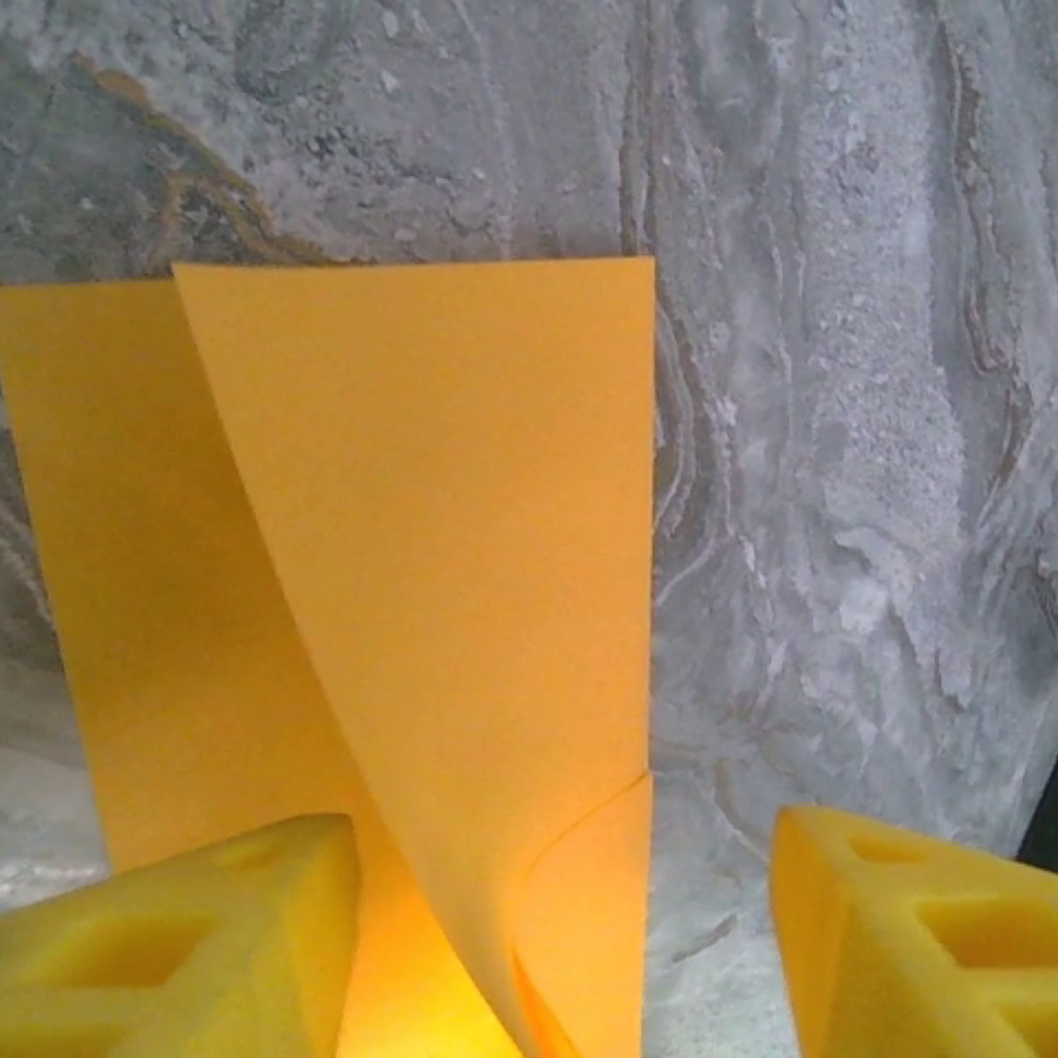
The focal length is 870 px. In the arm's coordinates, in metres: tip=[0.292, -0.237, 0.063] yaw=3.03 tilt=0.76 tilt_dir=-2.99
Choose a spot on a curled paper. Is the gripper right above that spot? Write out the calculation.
Curled paper: at (426, 552)
Where the gripper would land: (352, 715)
Offset right in the image ≈ 0.013 m
Offset up in the image ≈ 0.023 m
Image right, in the arm's axes = (cos(yaw), sin(yaw)) = (cos(3.03), sin(3.03)) = (-0.994, 0.111)
Image up, in the arm's axes = (-sin(yaw), cos(yaw)) = (-0.111, -0.994)
Move = offset right × image right + offset up × image up = 0.013 × (-0.994, 0.111) + 0.023 × (-0.111, -0.994) = (-0.015, -0.021) m
Target = tip + move = (0.292, -0.237) + (-0.015, -0.021) = (0.277, -0.258) m
Length of the move = √((-0.015)² + (-0.021)²) = 0.026 m
Lined up (within 0.02 m)? 0.026 ≥ 0.02, so no
